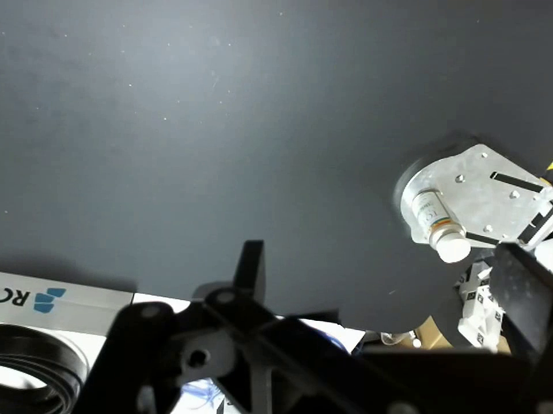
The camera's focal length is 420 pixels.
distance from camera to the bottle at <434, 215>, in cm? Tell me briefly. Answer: The bottle at <434, 215> is at a depth of 57.2 cm.
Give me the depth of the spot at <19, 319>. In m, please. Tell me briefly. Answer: In this image, the depth of the spot at <19, 319> is roughly 0.653 m.
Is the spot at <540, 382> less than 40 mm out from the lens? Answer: No
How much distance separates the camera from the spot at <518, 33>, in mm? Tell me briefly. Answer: Measured from the camera, the spot at <518, 33> is 507 mm away.
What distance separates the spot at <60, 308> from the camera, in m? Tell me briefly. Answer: From the lens, the spot at <60, 308> is about 0.685 m away.
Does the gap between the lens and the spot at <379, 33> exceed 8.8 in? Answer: Yes
